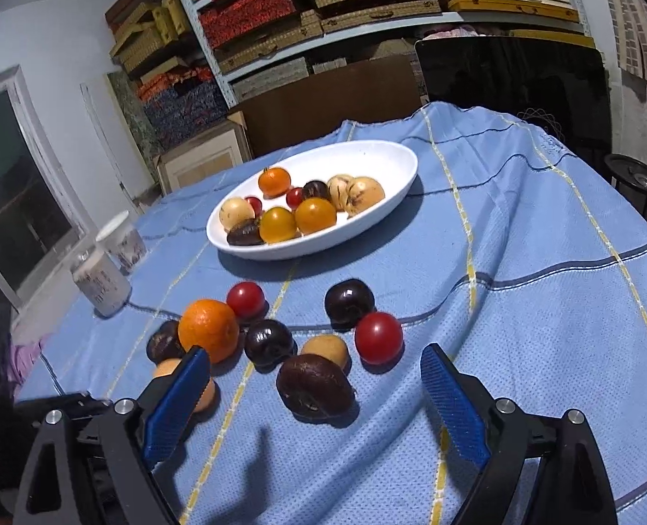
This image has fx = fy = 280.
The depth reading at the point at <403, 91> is 1028 mm.
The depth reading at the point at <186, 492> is 117 mm.
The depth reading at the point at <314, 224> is 246 mm.
